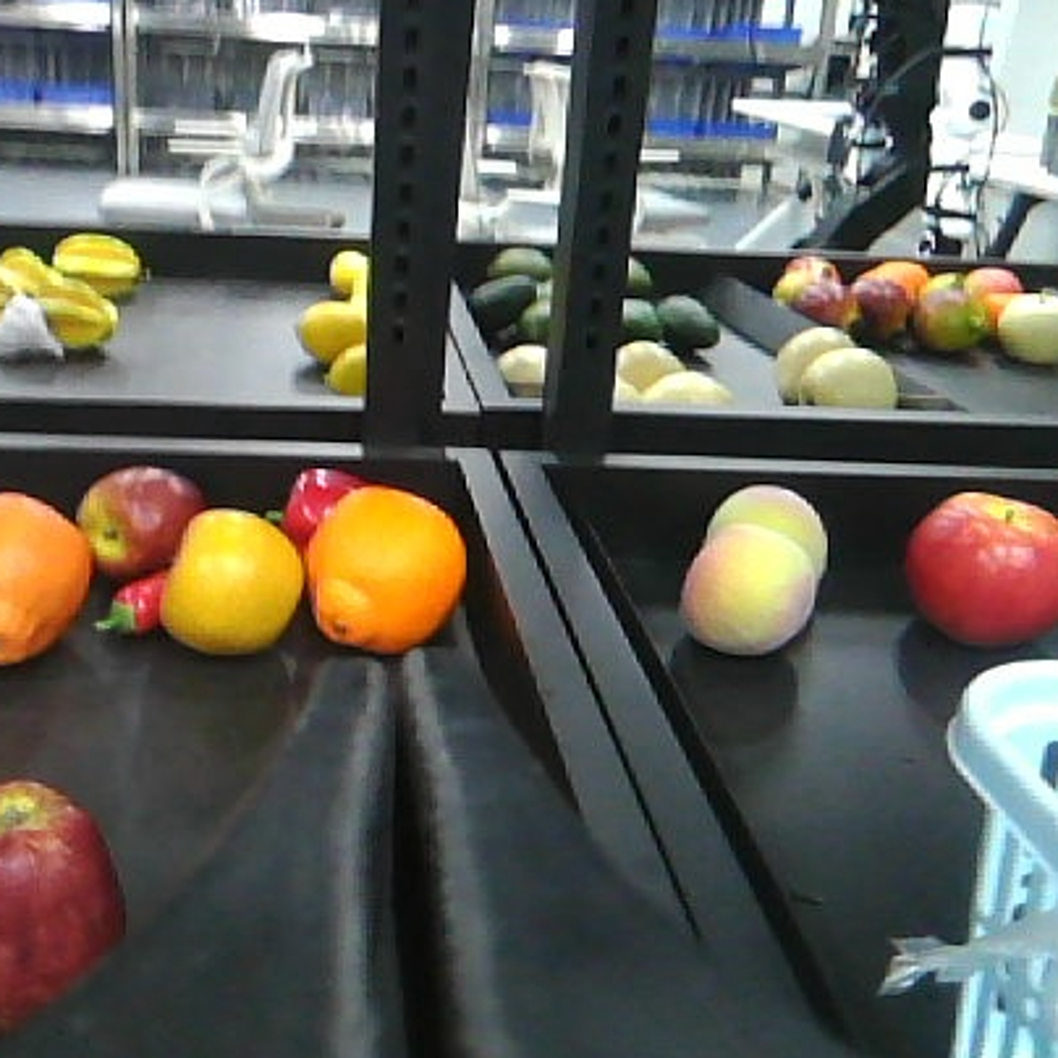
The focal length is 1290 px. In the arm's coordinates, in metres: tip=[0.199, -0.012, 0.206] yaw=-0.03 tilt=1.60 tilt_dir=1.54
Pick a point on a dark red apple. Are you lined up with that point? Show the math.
Dark red apple: at (14, 904)
Spot straight below the gripper: below the picture
Gap right in the picture: about -0.105 m
Gap up in the picture: about 0.251 m
Picture right, in the arm's axes = (cos(yaw), sin(yaw)) = (cos(-0.03), sin(-0.03)) = (1.000, -0.030)
Picture up, in the arm's axes = (-sin(yaw), cos(yaw)) = (0.030, 1.000)
Move = gap right * picture right + gap up * picture up = -0.105 * (1.000, -0.030) + 0.251 * (0.030, 1.000) = (-0.097, 0.254) m
New position = tip + move = (0.199, -0.012) + (-0.097, 0.254) = (0.102, 0.242) m
Distance to move = sqrt((-0.097)^2 + 0.254^2) = 0.272 m
Lined up (within 0.02 m)? 0.272 >= 0.02, so no
